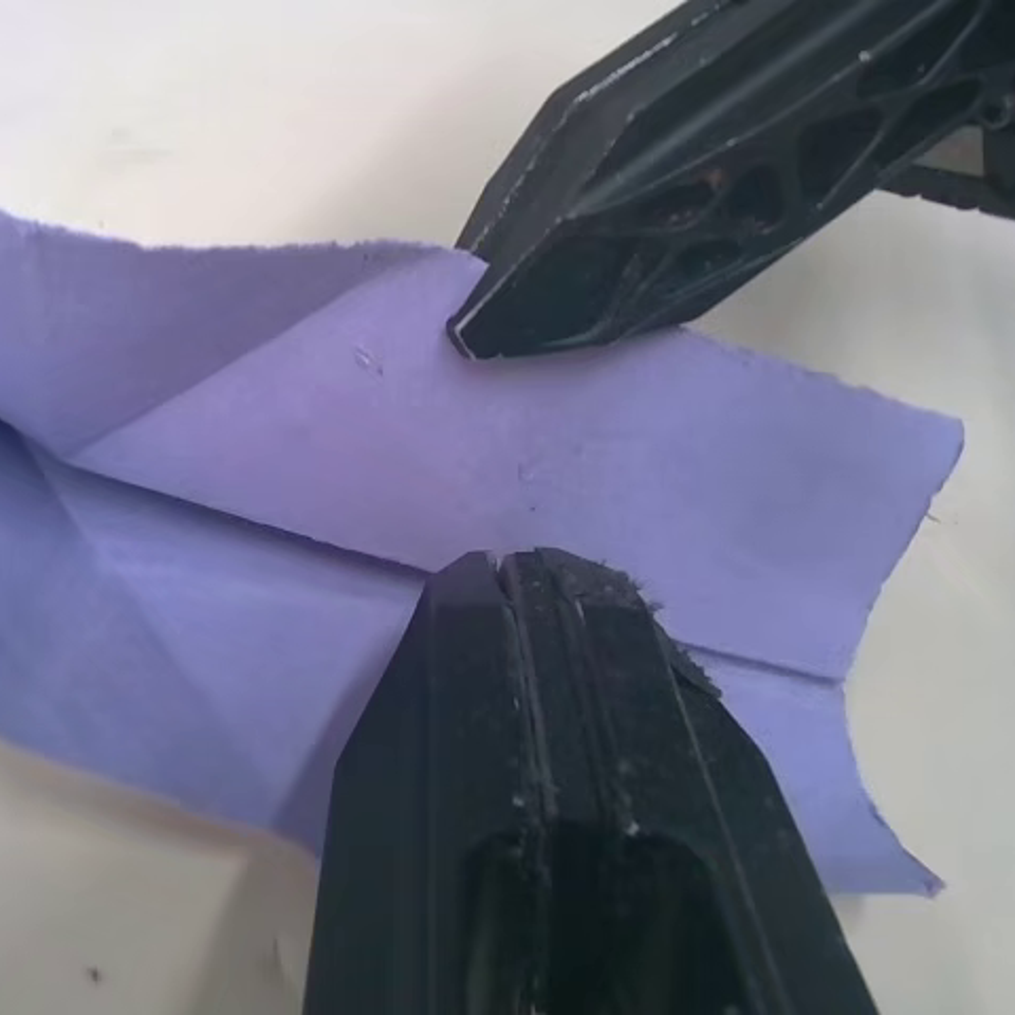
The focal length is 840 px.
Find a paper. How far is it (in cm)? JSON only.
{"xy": [180, 650], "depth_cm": 9.0}
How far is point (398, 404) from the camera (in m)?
0.098
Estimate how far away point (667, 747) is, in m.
0.062
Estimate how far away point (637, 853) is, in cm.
5.6
